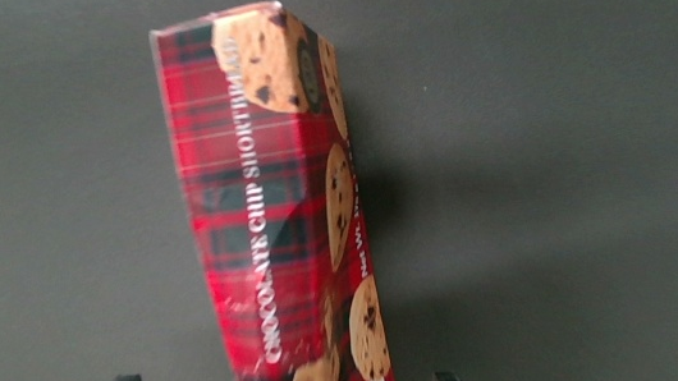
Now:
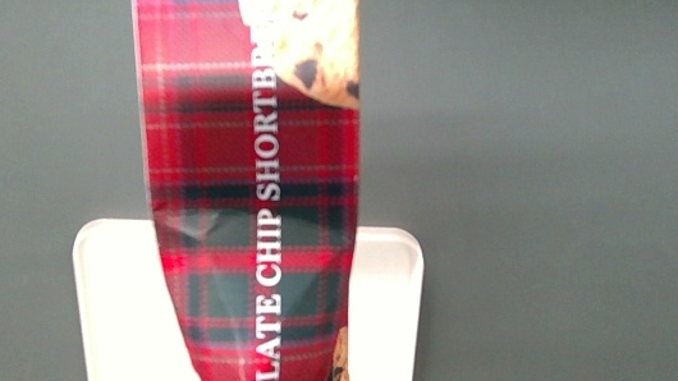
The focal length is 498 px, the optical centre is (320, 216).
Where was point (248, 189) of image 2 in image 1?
moved
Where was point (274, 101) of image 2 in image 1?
moved
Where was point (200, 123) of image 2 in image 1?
moved
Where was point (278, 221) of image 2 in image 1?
moved
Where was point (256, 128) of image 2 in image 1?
moved
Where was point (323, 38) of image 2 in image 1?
moved
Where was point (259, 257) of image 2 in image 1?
moved
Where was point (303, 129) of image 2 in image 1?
moved
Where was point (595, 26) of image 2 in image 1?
out of view
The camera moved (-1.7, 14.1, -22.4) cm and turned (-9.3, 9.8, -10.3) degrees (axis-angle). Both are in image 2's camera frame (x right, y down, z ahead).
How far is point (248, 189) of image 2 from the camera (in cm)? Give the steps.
In image 1: it moved, so can't triangulate
Depth ≈ 8.5 cm
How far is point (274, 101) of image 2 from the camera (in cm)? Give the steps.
In image 1: it moved, so can't triangulate
Depth ≈ 8.4 cm
